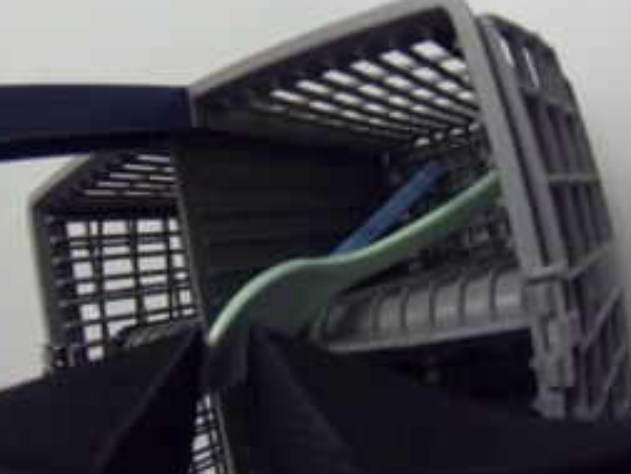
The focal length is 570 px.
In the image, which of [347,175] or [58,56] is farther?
[58,56]

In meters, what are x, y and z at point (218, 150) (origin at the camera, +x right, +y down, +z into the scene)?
(-0.024, -0.021, 0.135)

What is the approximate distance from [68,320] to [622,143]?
198 mm

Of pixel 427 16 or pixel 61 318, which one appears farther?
pixel 61 318

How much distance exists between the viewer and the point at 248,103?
0.419ft

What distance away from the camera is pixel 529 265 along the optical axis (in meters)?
0.085

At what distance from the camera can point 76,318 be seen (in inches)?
6.82

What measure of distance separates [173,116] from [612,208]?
0.151 meters

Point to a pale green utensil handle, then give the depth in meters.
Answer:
[322, 275], 0.123 meters

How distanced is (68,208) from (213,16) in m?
0.150

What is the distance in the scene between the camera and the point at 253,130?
0.461 feet

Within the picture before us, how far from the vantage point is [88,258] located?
0.179m

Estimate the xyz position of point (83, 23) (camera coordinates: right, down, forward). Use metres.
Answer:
(-0.154, -0.144, 0.338)

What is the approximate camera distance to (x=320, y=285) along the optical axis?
0.408 feet

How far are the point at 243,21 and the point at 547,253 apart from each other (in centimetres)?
22.0

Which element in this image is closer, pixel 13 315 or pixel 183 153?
pixel 183 153

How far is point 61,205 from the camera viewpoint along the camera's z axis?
16.9 centimetres

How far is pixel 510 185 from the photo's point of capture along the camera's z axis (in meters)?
0.087
